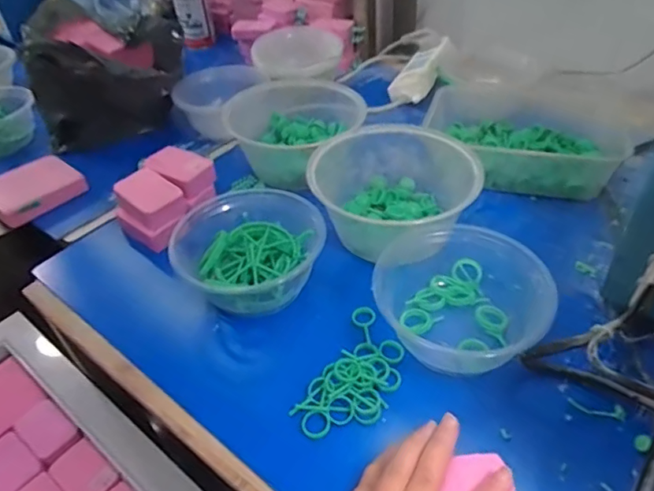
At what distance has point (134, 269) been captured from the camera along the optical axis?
0.512 m

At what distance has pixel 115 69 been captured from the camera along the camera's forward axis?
0.588 m

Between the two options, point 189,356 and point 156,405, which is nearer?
point 156,405

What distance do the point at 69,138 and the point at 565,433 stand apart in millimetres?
687

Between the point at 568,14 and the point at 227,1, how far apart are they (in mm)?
648

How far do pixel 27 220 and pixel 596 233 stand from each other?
0.633 m

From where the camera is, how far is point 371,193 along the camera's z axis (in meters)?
0.547

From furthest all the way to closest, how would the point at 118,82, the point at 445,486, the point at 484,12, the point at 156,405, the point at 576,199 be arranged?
the point at 484,12 > the point at 118,82 > the point at 576,199 > the point at 156,405 > the point at 445,486

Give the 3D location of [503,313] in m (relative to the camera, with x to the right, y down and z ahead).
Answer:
(0.150, 0.056, 0.419)

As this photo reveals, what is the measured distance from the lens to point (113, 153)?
0.682 metres

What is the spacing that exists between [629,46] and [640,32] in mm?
22

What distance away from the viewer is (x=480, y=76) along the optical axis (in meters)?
0.685

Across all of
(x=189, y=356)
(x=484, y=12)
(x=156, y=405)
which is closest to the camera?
(x=156, y=405)

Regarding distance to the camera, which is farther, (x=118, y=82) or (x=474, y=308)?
(x=118, y=82)

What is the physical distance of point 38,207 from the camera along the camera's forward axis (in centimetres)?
58.7

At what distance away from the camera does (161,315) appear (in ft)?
1.650

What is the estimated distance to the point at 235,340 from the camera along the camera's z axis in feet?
1.550

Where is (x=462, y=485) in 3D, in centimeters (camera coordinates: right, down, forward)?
(8.3, 14.6, 31.1)

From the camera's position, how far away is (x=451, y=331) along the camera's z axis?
1.357 feet

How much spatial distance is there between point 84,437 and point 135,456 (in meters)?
0.068

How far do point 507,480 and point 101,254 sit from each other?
1.388ft

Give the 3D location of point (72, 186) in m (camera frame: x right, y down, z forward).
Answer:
(-0.311, -0.074, 0.611)
